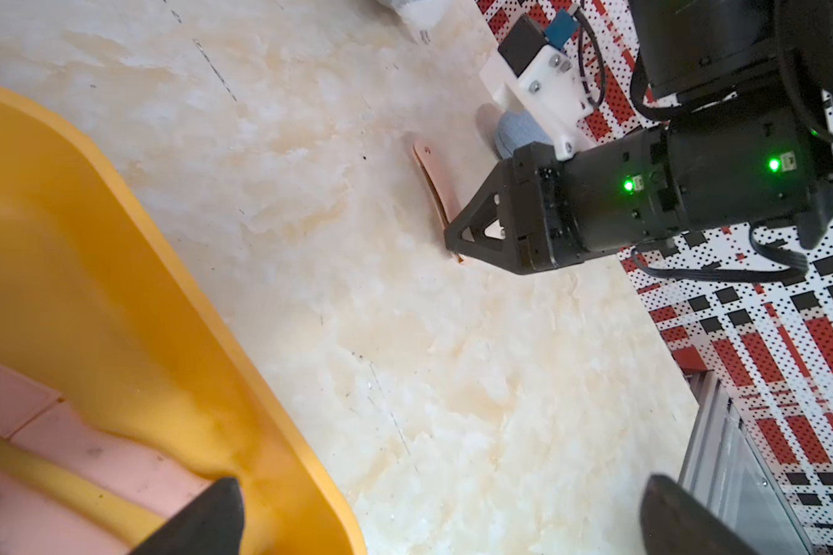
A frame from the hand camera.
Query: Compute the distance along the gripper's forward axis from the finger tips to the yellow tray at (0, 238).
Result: The yellow tray at (0, 238) is 9.5 centimeters ahead.
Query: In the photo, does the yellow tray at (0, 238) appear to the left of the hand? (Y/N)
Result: Y.
